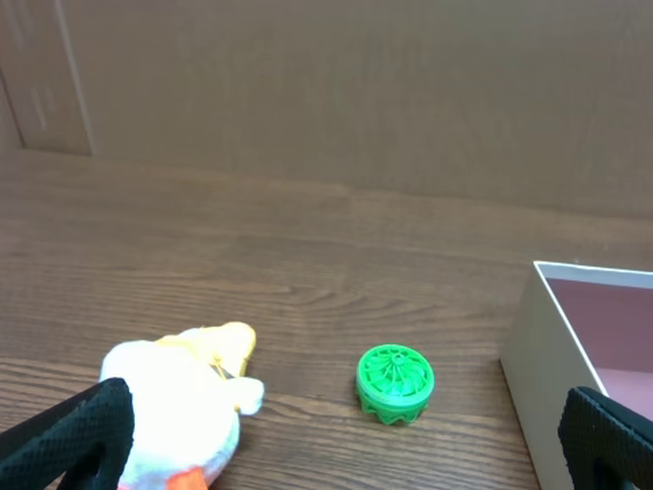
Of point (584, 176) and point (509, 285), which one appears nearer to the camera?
point (509, 285)

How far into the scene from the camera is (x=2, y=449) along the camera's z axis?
0.07m

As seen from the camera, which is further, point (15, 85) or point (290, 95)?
point (15, 85)

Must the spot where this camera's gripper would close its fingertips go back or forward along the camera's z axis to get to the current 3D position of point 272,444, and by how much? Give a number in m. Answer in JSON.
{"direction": "forward", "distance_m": 0.176}

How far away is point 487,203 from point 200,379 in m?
0.48

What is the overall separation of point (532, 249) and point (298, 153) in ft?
1.06

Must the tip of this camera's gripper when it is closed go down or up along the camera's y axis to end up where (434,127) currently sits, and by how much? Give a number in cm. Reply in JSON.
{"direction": "up", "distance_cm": 18.5}

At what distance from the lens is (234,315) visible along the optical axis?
37.3cm

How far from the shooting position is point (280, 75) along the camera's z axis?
1.826 ft

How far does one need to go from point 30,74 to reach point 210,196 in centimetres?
30.2

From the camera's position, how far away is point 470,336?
36.2 cm

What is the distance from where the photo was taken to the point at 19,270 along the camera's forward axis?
0.41 meters

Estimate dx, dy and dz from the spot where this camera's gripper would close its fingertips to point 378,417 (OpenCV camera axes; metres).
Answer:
(0.031, 0.080, 0.195)

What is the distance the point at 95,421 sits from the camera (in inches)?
3.30

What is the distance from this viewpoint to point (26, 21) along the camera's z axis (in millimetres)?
570

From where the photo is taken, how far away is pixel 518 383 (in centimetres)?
29.8

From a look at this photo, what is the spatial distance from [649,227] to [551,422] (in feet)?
1.48

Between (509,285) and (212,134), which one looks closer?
(509,285)

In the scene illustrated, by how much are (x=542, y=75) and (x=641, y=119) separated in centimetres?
13.9

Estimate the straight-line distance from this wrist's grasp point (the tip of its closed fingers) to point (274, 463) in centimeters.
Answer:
19.3

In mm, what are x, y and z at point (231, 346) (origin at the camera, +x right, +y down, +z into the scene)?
(-61, 66, 290)

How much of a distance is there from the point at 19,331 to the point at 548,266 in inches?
15.35

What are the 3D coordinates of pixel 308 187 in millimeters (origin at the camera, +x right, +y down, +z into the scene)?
(-24, -79, 608)

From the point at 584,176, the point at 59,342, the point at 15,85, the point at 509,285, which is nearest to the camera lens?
the point at 59,342

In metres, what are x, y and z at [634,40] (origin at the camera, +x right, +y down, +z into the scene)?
(0.350, -0.233, 0.480)

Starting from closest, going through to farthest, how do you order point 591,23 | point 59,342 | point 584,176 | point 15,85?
point 59,342, point 591,23, point 584,176, point 15,85

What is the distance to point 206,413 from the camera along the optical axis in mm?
218
